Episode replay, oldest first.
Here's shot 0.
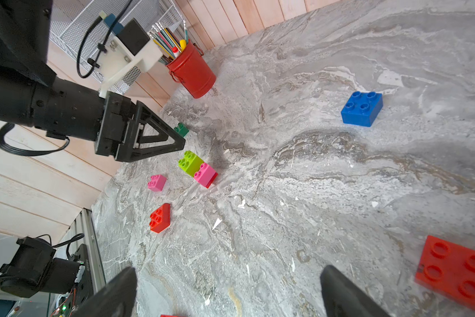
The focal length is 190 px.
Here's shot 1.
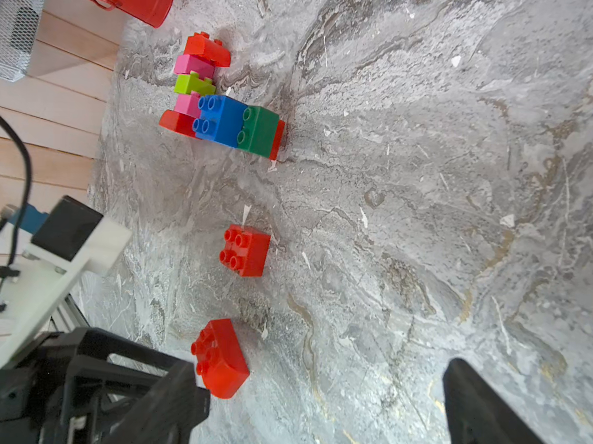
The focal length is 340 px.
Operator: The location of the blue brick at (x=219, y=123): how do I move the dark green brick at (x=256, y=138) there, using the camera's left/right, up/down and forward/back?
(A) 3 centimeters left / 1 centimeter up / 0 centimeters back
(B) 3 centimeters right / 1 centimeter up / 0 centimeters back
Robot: A
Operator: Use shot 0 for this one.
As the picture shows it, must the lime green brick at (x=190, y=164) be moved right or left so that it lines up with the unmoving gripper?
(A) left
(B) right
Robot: B
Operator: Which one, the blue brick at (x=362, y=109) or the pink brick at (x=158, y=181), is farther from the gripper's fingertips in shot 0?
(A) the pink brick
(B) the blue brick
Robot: A
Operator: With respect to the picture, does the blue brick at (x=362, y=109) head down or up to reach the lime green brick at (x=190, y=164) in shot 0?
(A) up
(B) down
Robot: B
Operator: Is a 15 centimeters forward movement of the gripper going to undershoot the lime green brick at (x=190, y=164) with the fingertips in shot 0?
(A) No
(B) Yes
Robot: B
